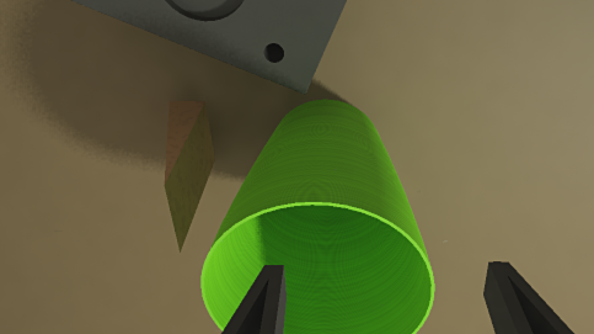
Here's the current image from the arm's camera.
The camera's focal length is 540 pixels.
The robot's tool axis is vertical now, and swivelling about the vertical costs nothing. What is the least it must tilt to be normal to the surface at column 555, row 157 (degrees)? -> 0
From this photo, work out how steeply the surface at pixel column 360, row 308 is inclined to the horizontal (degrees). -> 84
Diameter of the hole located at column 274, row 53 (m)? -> 0.010
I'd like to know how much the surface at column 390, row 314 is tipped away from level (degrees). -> 84
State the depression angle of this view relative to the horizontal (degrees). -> 57
